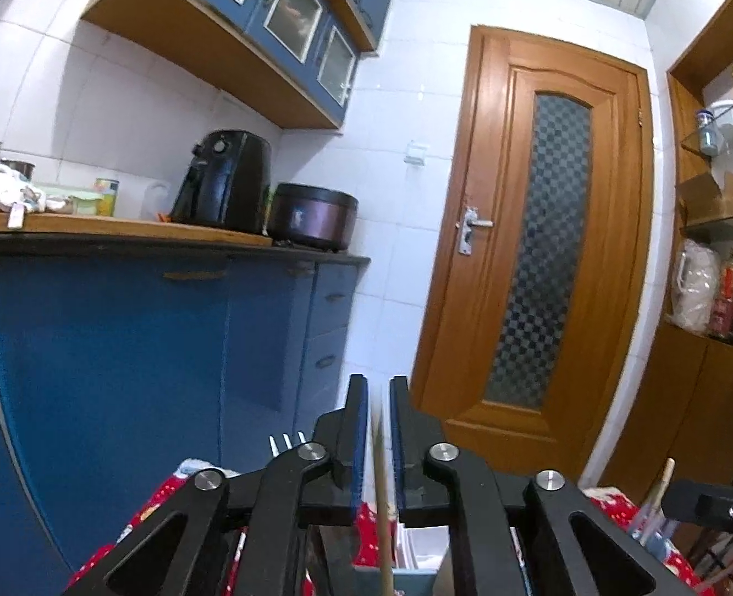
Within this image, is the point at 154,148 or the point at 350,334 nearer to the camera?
the point at 154,148

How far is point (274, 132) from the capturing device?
1378mm

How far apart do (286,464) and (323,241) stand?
3.513ft

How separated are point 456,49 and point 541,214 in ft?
2.72

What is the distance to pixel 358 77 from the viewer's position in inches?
51.29

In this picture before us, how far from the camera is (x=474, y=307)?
4.038 ft

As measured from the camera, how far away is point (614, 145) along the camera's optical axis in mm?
1007

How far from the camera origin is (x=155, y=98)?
75.2 centimetres

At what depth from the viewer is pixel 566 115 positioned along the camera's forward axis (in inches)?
41.69

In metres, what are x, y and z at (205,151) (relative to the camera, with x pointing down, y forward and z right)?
(-0.386, 0.773, -0.431)

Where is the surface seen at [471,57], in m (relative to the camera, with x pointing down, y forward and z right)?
(-1.031, 1.137, 0.437)

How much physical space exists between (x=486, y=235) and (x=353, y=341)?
2.236 ft

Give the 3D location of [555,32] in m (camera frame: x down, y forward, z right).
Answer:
(-1.223, 1.012, 0.848)

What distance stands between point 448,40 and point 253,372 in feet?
5.01

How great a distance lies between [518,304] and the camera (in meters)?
1.19

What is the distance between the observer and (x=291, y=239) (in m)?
1.09

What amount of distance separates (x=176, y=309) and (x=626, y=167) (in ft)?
5.09

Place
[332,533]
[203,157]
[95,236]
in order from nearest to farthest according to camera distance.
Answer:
[332,533], [95,236], [203,157]

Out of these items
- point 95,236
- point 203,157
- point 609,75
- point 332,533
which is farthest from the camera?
point 609,75

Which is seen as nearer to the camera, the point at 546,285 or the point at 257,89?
the point at 257,89

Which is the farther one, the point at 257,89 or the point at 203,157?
the point at 257,89

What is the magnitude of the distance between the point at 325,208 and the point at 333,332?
1.460 ft

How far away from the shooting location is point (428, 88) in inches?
48.21
